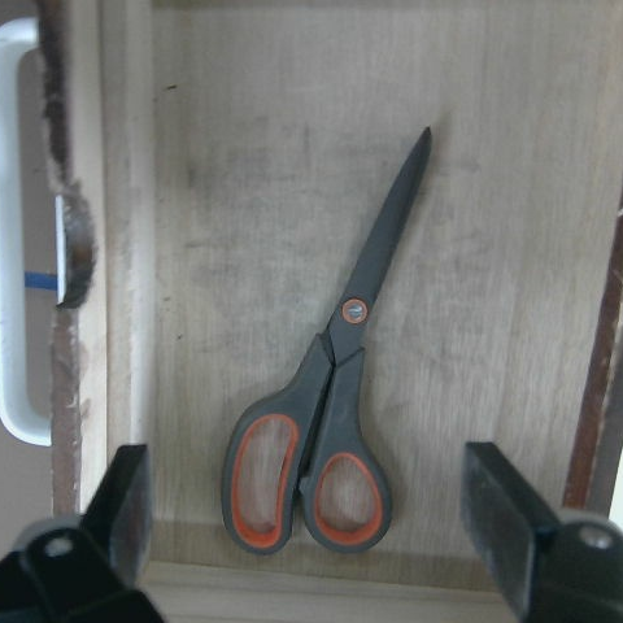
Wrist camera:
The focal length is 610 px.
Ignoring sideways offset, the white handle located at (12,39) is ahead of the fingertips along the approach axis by 8.6 cm.
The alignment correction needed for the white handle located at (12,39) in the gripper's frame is 10.5 cm to the left and 12.2 cm up.
